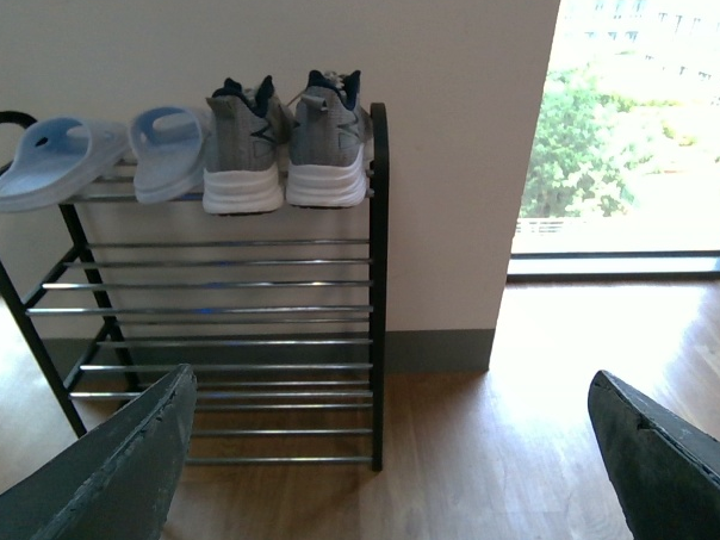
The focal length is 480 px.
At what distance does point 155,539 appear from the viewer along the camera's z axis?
83mm

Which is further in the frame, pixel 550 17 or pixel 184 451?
pixel 550 17

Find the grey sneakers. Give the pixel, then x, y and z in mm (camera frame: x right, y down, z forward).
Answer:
[321,137], at (-37, -126, 454)

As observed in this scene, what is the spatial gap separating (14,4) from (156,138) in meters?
0.236

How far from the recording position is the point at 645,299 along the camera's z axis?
4.108ft

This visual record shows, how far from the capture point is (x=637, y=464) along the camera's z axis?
0.274 feet

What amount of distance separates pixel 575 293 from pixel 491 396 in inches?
18.85

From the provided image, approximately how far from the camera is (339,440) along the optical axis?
0.862 metres

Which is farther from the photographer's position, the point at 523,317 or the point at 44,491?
the point at 523,317

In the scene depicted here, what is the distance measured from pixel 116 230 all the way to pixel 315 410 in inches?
18.72

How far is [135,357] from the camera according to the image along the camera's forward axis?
0.871 m

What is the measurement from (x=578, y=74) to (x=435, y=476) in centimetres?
91.9

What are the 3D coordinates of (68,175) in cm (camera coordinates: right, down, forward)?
(-30.6, -9.9, 49.2)

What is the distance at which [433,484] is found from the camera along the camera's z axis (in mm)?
783

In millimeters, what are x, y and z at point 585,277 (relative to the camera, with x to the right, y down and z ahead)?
(632, 20, 1332)

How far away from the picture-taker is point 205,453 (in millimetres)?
840

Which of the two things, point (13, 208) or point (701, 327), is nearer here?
point (13, 208)

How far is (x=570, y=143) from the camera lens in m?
1.182
